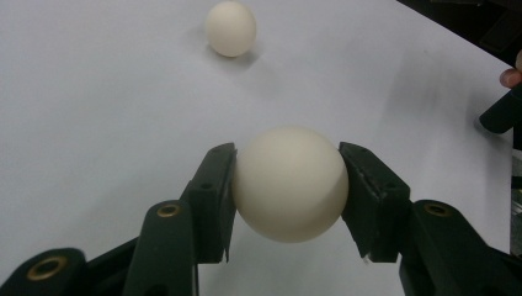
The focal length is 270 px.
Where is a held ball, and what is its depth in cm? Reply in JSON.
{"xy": [289, 181], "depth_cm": 7.0}
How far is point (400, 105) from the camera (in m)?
0.245
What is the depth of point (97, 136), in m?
0.157
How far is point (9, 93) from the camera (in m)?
0.158
